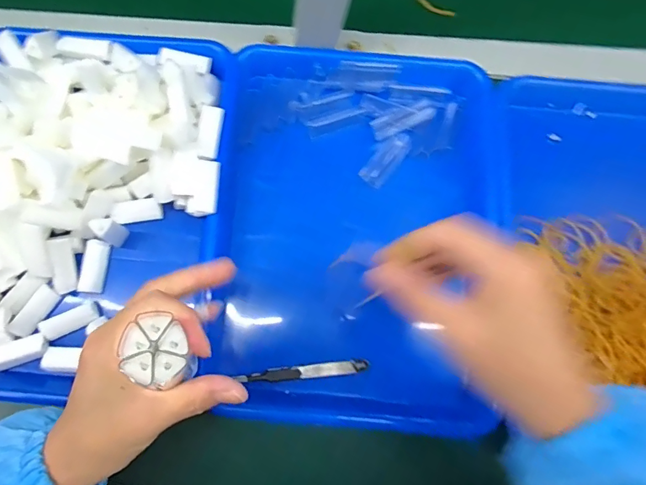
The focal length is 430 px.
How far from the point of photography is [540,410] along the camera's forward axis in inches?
9.42

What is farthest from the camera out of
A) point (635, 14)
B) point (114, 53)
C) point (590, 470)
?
point (635, 14)

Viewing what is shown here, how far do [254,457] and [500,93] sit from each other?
40.5 cm

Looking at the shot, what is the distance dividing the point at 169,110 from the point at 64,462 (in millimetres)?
271

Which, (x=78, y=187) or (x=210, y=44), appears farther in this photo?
(x=210, y=44)

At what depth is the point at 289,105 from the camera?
0.41m

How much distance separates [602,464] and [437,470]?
206 mm

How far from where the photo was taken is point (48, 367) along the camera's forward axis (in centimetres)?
32.4

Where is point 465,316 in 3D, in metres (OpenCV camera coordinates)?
(0.078, 0.041, 0.260)

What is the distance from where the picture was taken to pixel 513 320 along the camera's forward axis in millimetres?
246

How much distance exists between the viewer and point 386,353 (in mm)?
393

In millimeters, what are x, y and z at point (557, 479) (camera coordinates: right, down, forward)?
(117, 121, 242)

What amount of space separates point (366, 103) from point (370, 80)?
0.02 meters

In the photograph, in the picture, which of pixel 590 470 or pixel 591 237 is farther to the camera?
pixel 591 237

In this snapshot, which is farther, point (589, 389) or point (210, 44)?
point (210, 44)

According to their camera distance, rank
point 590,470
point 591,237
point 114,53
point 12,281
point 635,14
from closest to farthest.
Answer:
point 590,470
point 12,281
point 114,53
point 591,237
point 635,14

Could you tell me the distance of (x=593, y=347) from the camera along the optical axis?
0.39 meters

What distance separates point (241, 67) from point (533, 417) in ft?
1.14

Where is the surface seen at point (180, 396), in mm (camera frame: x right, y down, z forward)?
(-84, 90, 243)

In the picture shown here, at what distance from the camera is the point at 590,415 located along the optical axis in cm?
24.0

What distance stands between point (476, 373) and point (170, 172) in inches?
10.60

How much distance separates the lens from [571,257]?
1.392ft

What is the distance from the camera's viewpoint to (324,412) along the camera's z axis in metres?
0.36
